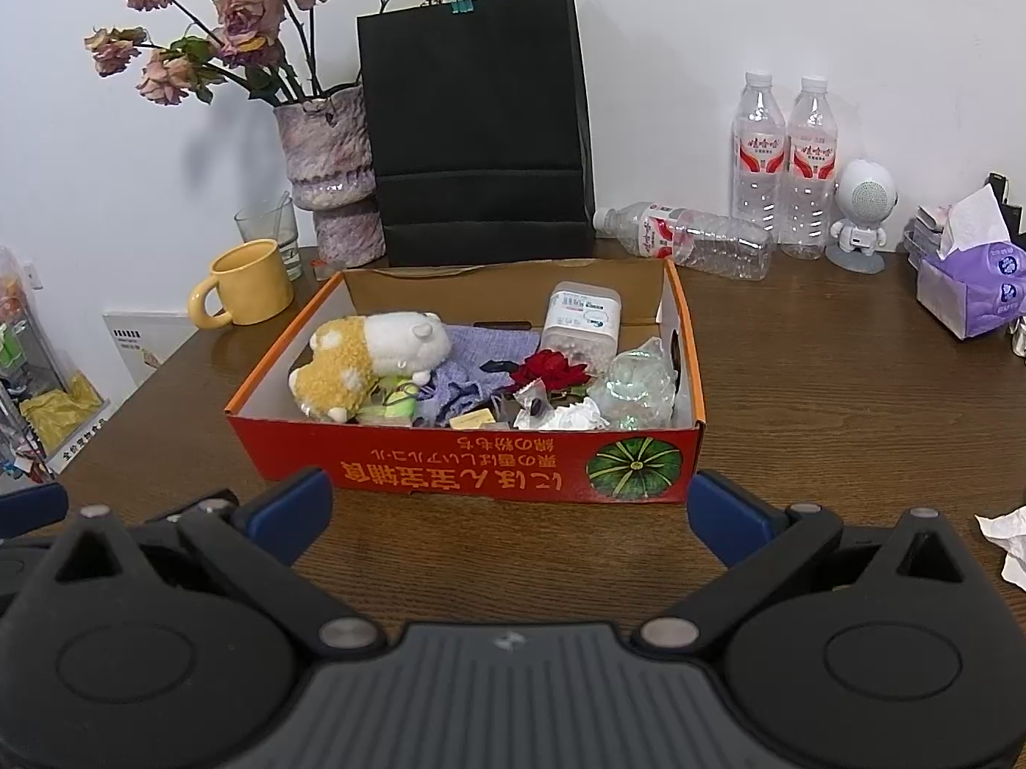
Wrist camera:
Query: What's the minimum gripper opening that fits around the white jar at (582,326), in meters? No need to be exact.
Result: 0.06m
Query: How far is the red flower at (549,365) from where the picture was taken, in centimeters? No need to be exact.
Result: 43cm
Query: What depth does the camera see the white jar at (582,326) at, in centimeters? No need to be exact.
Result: 45cm
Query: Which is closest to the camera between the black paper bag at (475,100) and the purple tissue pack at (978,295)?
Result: the purple tissue pack
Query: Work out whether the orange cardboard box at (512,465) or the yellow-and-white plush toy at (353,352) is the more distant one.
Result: the yellow-and-white plush toy
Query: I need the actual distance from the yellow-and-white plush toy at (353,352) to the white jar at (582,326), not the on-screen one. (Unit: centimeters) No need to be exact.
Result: 19cm
